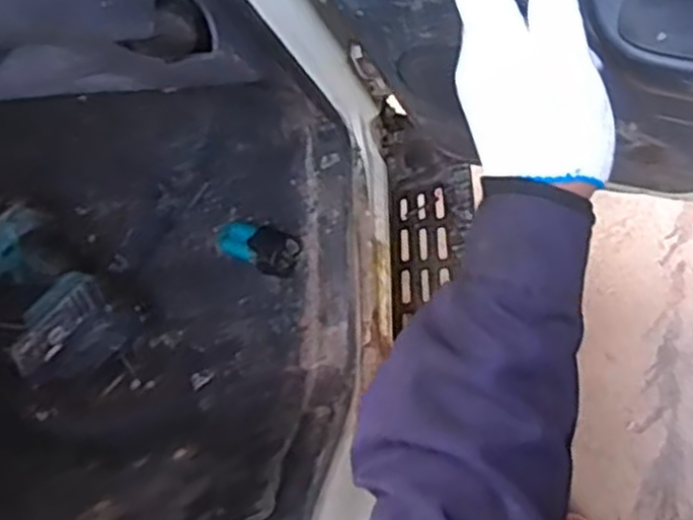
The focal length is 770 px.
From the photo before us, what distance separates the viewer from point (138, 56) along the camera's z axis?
697mm

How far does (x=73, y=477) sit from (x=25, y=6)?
568 mm

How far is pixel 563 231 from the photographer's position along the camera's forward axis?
400 millimetres

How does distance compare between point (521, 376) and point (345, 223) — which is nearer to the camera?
point (521, 376)

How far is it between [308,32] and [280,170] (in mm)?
208

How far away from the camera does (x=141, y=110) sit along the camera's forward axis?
103.8cm

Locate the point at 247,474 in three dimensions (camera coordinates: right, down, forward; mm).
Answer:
(-84, 203, 811)

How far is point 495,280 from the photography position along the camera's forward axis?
0.402 meters

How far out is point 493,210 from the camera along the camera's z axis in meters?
0.418

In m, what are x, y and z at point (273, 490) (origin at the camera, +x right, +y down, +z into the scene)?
(-0.055, 0.198, 0.732)

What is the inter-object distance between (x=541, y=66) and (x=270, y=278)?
59.8 cm

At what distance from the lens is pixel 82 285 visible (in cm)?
91.3

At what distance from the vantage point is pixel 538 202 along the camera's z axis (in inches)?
15.72

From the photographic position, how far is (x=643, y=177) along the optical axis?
2.530ft

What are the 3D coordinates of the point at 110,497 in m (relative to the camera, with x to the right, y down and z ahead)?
(-0.214, 0.226, 0.858)

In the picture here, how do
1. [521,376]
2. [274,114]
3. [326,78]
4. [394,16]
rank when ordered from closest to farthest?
[521,376]
[394,16]
[326,78]
[274,114]

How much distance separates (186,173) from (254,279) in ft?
0.500

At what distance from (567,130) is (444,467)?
0.187m

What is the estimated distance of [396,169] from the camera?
1.079m

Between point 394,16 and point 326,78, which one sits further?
point 326,78

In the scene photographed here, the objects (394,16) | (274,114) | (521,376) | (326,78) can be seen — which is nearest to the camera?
(521,376)

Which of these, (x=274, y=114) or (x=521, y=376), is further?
(x=274, y=114)

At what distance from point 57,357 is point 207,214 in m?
0.216
